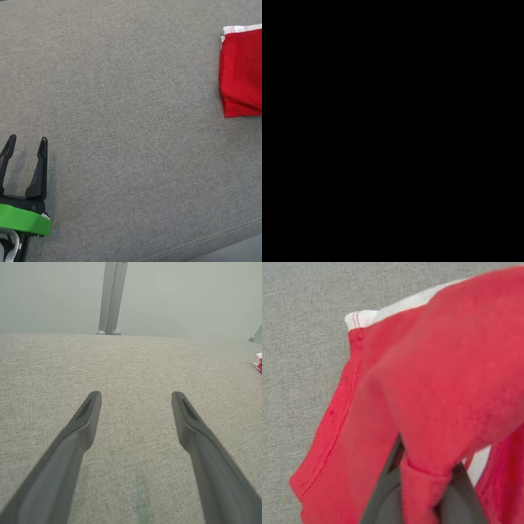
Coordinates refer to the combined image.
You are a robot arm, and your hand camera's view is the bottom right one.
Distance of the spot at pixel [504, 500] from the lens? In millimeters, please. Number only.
165
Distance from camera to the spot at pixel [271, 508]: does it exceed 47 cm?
No.
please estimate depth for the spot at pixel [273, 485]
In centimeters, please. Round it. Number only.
22
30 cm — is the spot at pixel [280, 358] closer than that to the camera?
Yes.
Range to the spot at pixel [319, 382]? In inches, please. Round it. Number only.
9
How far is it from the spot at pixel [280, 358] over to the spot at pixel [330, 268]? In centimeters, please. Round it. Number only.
10
